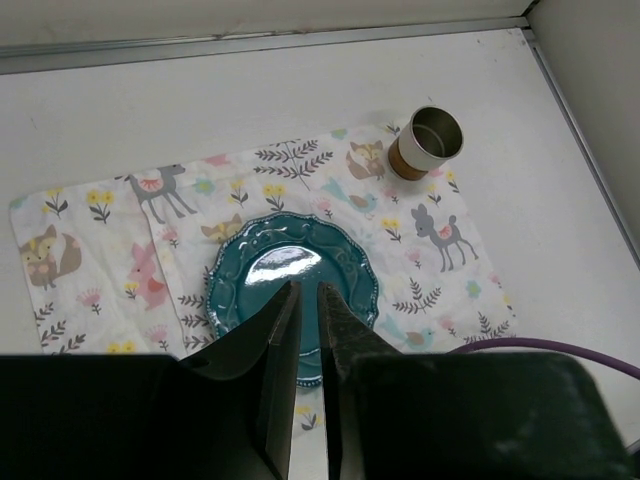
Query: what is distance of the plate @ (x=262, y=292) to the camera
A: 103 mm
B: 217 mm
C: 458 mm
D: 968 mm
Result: C: 458 mm
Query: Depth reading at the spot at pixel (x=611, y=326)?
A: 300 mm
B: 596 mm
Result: B: 596 mm
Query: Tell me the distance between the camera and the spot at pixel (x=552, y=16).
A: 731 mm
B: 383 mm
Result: A: 731 mm
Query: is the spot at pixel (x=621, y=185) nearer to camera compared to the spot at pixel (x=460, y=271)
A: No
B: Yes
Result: A: No
